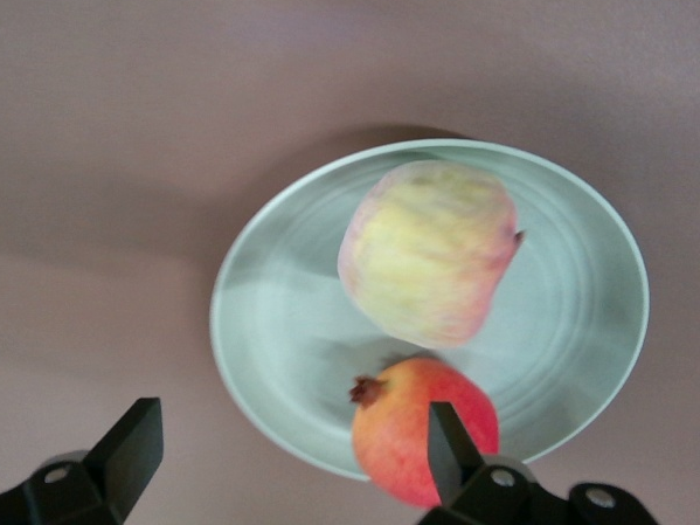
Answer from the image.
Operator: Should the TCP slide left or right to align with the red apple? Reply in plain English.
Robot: For alignment with the red apple, the direction of travel is right.
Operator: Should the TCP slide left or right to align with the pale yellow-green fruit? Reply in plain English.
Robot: For alignment with the pale yellow-green fruit, the direction of travel is right.
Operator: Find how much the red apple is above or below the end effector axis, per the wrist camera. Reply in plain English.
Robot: In the gripper frame, the vertical correction needed to align with the red apple is 1.7 inches down.
